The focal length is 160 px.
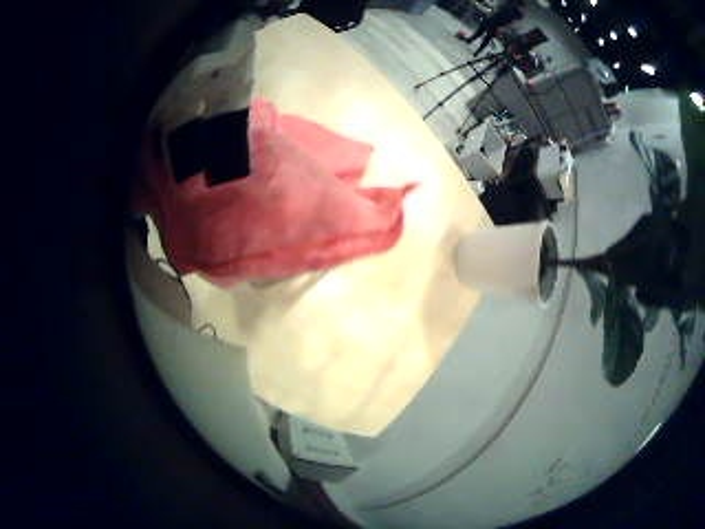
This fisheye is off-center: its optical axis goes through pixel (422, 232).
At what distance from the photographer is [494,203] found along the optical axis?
1229 millimetres

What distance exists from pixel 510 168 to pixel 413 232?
1227 millimetres

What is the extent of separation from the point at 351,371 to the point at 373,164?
0.438 m

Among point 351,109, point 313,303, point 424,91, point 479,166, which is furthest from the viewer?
point 424,91

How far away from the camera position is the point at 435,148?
41.2 centimetres

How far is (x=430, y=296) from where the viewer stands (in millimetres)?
378

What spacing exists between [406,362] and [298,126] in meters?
0.548

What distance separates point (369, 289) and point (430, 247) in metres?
0.166

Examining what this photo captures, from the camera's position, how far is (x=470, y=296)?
0.452 metres

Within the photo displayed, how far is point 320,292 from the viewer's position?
9.99 inches

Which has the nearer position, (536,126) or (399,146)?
(399,146)

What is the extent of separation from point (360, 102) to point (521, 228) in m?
0.459

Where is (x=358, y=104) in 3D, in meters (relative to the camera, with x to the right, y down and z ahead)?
(-0.148, -0.291, 0.300)

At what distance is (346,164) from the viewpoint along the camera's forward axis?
0.270 metres

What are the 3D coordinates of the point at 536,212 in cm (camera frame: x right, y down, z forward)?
(82.2, -14.7, 105.0)

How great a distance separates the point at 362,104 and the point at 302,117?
138 mm

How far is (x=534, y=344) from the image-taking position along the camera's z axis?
22.37 inches

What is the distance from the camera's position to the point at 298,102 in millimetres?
227

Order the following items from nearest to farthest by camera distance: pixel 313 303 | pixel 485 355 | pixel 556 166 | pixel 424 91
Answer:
pixel 313 303 → pixel 485 355 → pixel 556 166 → pixel 424 91

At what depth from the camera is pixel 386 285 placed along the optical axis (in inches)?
12.67

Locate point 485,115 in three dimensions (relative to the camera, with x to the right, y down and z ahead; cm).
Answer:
(73.2, -137.2, 160.7)

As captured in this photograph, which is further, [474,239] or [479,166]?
[479,166]

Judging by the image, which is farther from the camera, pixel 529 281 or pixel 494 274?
pixel 494 274
